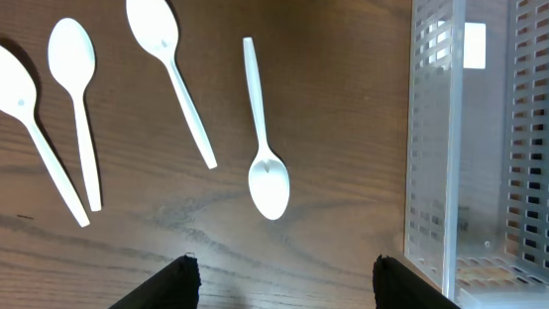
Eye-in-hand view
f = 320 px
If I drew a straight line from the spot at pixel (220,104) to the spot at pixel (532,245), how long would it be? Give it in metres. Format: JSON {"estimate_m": 0.320}
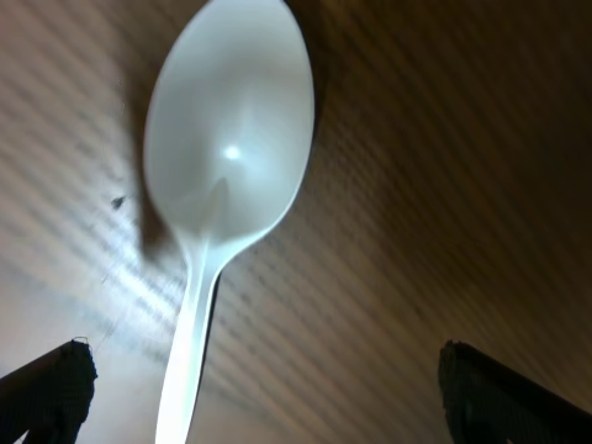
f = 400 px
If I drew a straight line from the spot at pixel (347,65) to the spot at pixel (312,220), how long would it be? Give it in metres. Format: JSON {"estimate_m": 0.041}
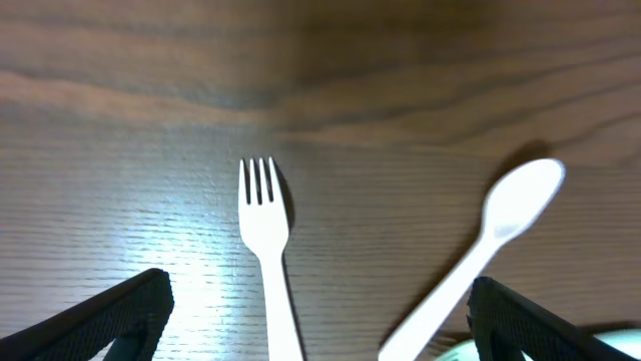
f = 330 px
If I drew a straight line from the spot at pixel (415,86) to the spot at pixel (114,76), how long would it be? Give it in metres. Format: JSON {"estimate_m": 0.156}
